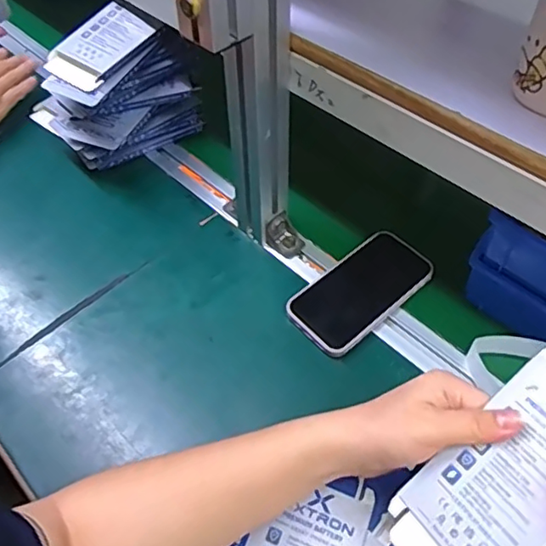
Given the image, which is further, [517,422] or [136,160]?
[136,160]

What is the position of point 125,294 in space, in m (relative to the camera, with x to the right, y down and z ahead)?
(-0.148, 0.019, 0.579)

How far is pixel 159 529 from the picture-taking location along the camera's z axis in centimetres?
38.8

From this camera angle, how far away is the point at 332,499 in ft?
1.47

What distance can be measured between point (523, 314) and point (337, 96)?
0.25m

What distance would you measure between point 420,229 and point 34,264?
572 millimetres

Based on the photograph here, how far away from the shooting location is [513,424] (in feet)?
1.22

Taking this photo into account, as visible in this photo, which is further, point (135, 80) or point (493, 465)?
point (135, 80)

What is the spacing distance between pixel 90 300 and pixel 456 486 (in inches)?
14.76

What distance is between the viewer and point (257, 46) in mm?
426

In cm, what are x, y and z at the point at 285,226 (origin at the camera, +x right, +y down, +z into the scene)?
(1.4, -5.2, 60.8)

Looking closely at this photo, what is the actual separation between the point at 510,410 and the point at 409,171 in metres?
0.53

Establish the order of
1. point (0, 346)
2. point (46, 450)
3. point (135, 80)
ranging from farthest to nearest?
1. point (135, 80)
2. point (0, 346)
3. point (46, 450)

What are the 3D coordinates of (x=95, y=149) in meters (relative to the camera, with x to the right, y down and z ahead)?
(-0.202, -0.142, 0.638)

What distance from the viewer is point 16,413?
1.658ft

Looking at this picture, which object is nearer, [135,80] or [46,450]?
[46,450]

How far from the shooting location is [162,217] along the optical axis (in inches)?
25.17

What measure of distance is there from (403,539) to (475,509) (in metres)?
0.05

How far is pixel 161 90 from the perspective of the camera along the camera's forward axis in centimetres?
65.3

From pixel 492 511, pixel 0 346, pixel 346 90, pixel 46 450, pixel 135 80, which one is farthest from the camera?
pixel 135 80

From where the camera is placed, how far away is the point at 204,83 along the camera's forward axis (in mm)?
686

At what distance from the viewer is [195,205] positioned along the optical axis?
2.113ft

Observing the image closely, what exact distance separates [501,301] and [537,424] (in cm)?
16.2
